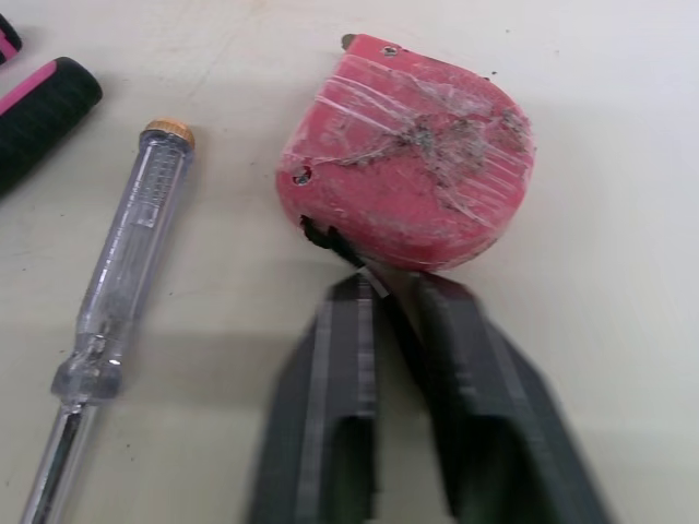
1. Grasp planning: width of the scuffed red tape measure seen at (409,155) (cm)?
5.2
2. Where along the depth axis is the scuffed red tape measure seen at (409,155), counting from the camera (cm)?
9.5
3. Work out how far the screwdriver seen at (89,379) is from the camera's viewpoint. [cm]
8.4
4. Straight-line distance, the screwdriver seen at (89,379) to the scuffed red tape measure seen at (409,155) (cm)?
8.0
